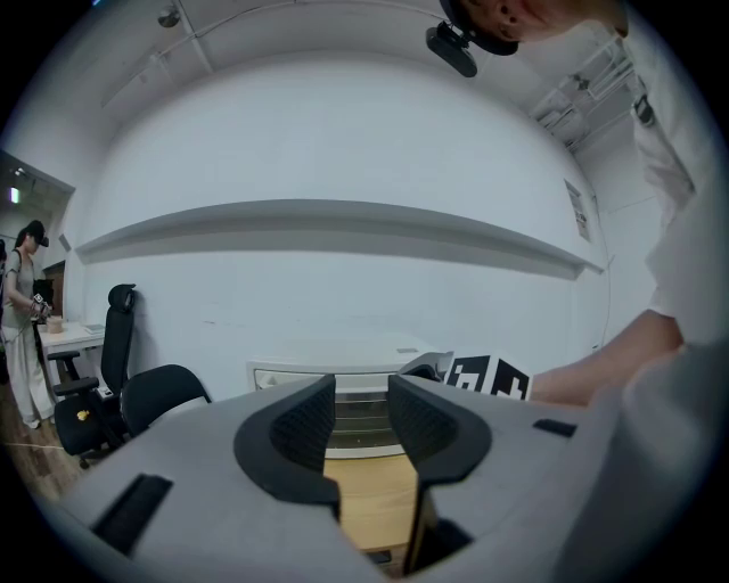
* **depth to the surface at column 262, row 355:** 330 mm
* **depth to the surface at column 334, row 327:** 738 mm
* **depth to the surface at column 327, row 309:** 739 mm
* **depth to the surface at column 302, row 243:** 740 mm
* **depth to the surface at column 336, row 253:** 755 mm
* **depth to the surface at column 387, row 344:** 433 mm
